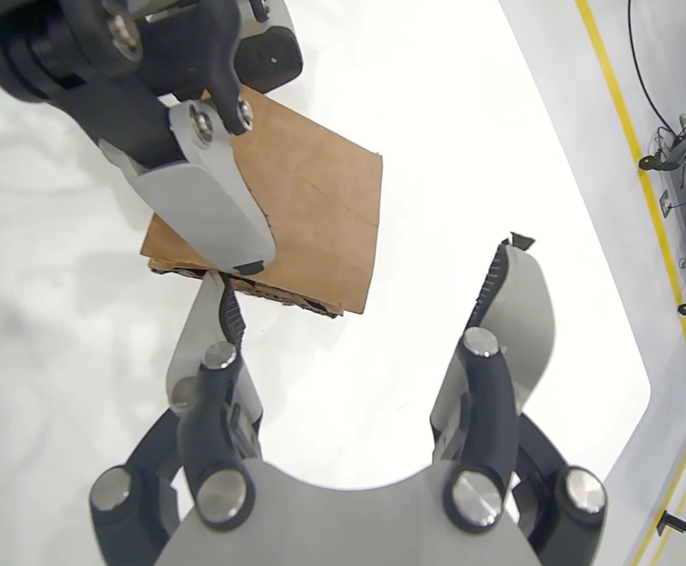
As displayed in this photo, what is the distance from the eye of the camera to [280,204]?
129 mm

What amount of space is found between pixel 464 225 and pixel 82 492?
1.050 ft

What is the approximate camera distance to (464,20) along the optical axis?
265 mm

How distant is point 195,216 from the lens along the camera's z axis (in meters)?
0.09

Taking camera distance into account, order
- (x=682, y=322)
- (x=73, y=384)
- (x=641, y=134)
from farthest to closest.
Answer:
(x=682, y=322), (x=641, y=134), (x=73, y=384)

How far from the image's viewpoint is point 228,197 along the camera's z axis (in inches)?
3.36

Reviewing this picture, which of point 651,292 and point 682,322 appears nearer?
point 651,292

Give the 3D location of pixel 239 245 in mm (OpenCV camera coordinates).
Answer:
(-33, -11, 103)

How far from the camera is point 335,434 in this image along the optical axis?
0.26 m

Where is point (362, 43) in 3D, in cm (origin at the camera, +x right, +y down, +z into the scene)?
(1.1, -17.3, 23.3)

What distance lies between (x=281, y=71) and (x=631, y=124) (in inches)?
83.11

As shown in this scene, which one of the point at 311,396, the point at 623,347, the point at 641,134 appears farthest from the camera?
the point at 641,134

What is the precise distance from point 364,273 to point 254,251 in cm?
5.0

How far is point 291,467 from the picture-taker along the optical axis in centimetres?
25.0

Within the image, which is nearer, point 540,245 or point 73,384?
point 73,384

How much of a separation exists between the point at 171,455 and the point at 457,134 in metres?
0.29

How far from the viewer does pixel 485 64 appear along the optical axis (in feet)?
0.92

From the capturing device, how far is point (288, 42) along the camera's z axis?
135 millimetres

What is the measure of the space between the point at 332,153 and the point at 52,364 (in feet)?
0.61

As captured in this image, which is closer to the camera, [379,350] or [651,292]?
[379,350]

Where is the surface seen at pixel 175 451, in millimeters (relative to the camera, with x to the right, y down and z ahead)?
(-43, 43, 88)

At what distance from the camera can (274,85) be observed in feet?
0.53

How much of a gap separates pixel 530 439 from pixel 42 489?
254 mm
